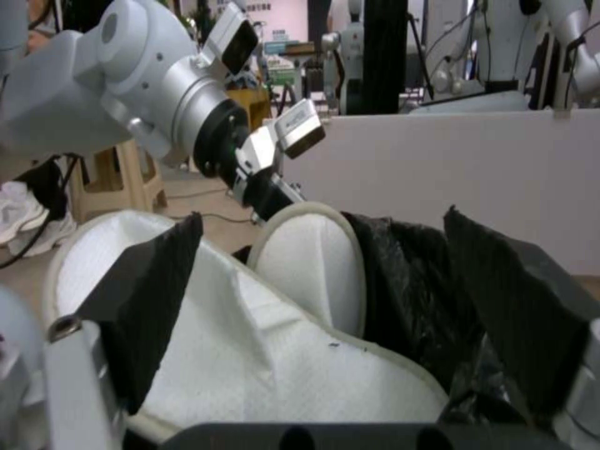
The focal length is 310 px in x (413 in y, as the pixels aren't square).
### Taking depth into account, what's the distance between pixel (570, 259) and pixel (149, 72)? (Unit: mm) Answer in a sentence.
My estimate is 1245 millimetres.

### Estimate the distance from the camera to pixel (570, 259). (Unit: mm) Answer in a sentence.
It's about 980 millimetres away.

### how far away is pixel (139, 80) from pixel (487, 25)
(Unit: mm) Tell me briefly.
Looks like 1424 millimetres.

